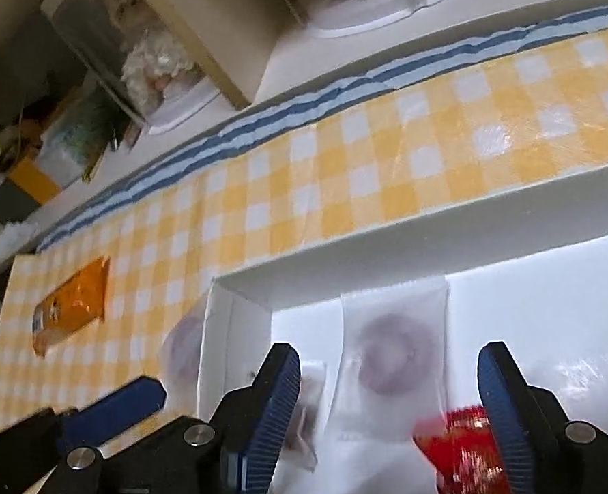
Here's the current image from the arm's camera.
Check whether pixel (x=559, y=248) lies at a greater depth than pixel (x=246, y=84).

No

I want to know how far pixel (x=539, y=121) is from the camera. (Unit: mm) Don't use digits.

One hundred eighty-eight millimetres

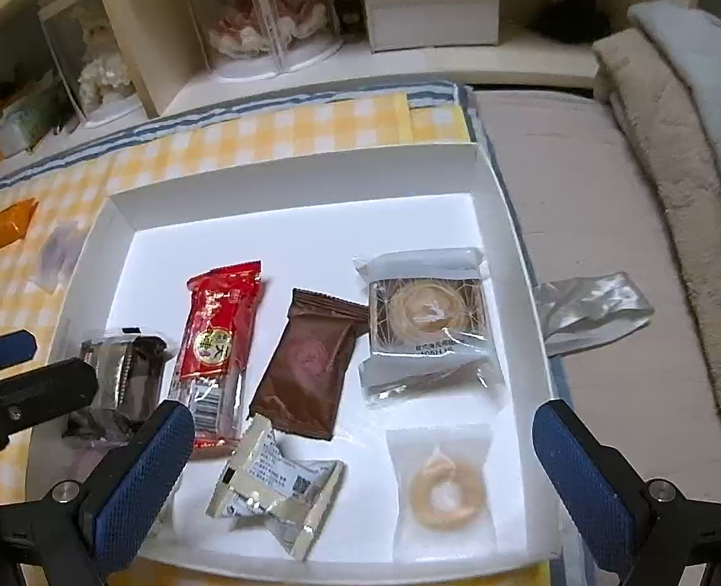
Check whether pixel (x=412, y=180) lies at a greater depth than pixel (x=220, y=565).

Yes

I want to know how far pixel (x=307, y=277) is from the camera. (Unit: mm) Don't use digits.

Two hundred eighty-two millimetres

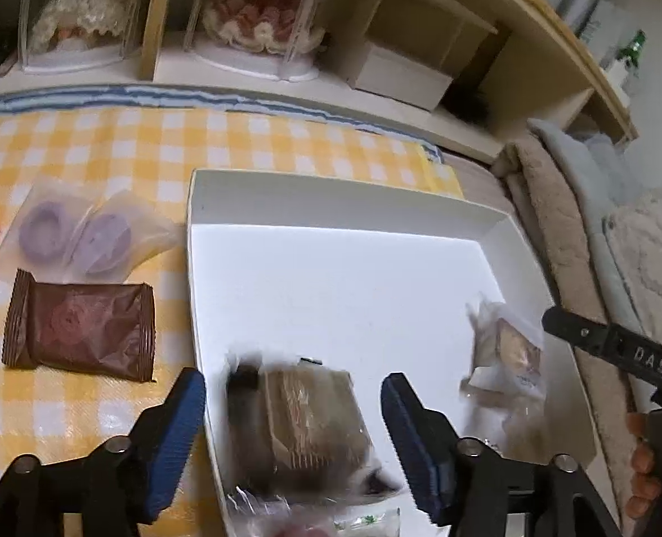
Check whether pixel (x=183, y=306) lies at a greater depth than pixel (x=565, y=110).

No

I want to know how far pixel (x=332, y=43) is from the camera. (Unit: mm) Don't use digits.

Four hundred ninety millimetres

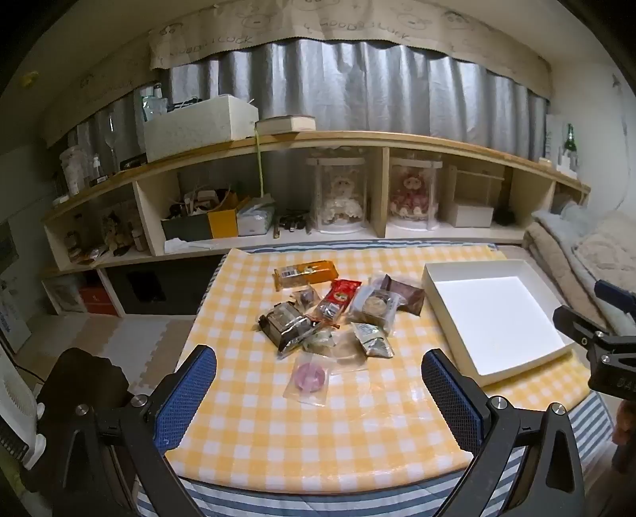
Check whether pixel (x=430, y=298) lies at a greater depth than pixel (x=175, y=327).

No

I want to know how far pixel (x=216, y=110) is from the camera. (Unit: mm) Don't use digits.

Four hundred seventy-nine millimetres

